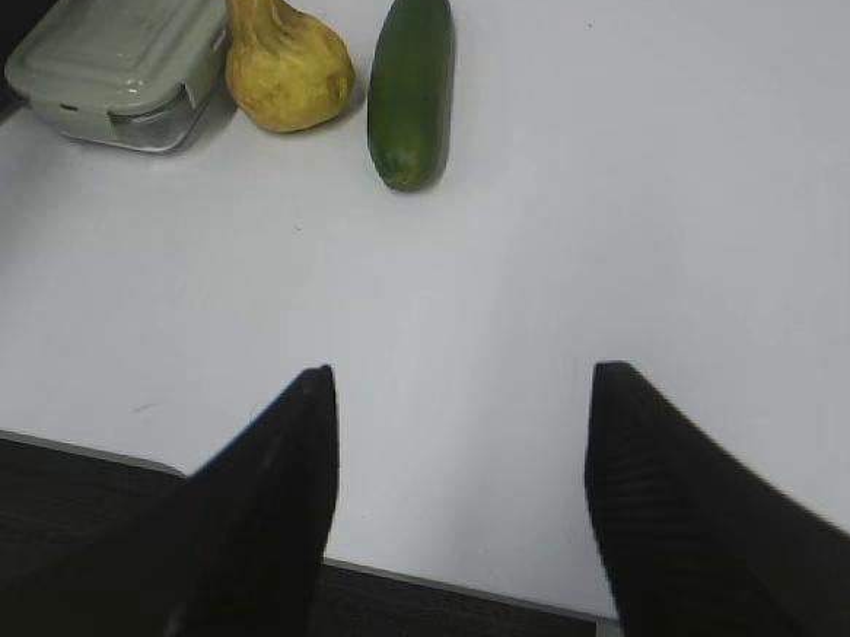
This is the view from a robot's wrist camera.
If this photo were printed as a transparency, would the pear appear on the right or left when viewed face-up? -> left
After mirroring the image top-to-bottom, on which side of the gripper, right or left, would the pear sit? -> left
